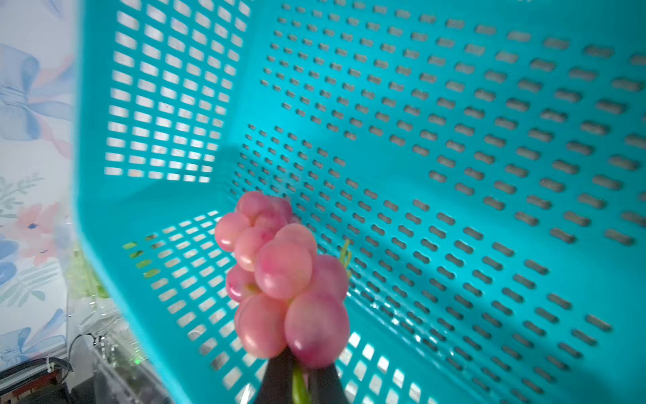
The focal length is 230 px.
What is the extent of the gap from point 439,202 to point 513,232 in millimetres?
39

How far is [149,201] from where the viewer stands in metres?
0.201

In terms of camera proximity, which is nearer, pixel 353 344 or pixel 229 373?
pixel 229 373

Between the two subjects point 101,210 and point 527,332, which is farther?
point 101,210

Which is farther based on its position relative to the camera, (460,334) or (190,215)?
(190,215)

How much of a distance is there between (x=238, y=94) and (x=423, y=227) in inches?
7.53

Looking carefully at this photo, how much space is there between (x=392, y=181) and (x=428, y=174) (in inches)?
0.87

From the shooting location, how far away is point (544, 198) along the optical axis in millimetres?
117

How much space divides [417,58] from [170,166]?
8.24 inches

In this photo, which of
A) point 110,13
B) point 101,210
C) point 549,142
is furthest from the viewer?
point 101,210

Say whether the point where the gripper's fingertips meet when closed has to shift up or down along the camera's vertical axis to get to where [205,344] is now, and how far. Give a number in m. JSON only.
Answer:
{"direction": "down", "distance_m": 0.028}

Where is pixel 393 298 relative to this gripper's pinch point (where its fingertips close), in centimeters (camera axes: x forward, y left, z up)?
(6.8, -5.9, -1.4)

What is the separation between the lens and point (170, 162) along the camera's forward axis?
203 mm

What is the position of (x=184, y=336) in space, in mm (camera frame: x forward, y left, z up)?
(133, 73, -74)

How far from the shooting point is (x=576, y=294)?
114 mm

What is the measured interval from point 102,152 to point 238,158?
3.97 inches

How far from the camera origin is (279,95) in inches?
7.70

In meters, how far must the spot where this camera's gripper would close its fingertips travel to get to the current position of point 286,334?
0.017

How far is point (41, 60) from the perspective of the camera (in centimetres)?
38.6

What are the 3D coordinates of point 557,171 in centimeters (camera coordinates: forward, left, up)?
(11.4, -12.4, 1.4)

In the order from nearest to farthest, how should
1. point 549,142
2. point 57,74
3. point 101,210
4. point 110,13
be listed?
1. point 549,142
2. point 110,13
3. point 101,210
4. point 57,74

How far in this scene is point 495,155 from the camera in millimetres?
126

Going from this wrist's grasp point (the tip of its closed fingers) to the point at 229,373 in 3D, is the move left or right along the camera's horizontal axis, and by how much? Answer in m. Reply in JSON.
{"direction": "left", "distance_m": 0.045}

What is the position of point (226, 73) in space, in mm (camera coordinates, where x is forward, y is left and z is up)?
(202, 74, 106)

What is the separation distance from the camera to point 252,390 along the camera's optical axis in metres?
0.124

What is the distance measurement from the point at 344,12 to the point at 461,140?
11.5 cm

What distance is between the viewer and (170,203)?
0.684 feet
